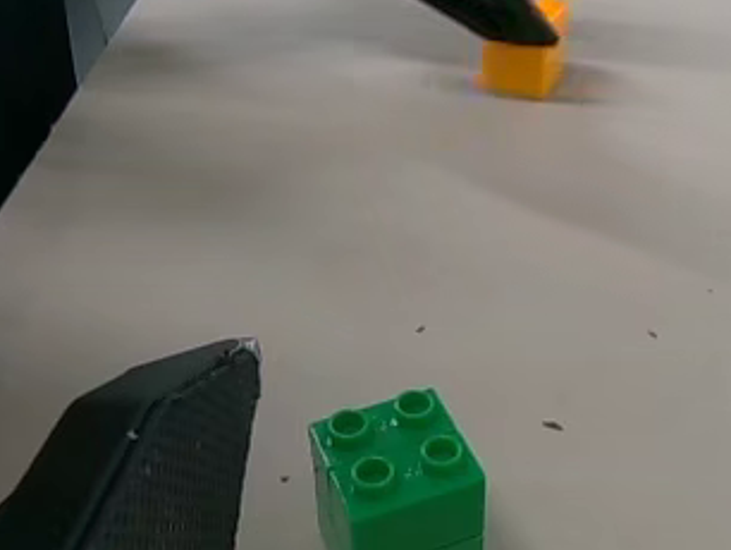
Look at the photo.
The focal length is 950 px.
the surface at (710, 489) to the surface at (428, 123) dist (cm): 19.8
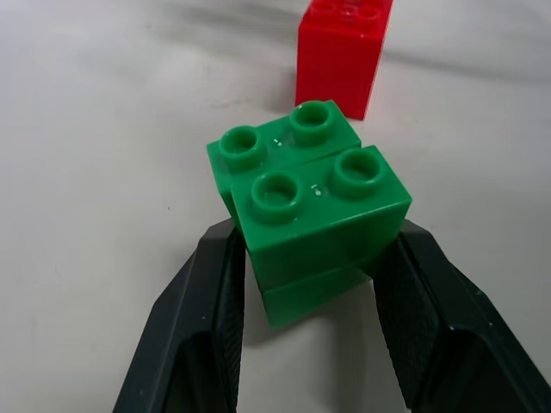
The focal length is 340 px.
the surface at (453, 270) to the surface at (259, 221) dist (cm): 4.0
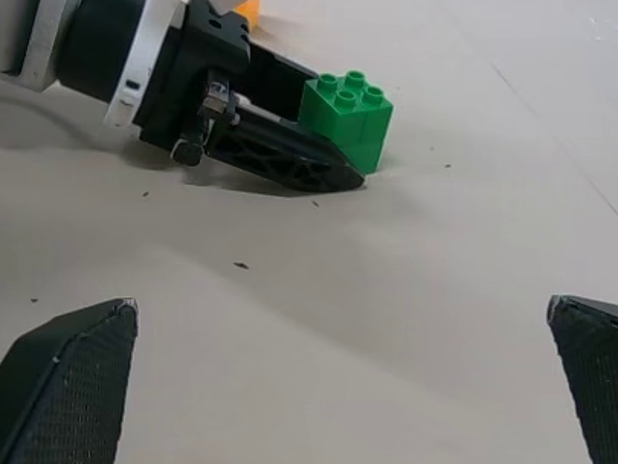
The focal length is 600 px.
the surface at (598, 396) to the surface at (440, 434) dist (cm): 10.4
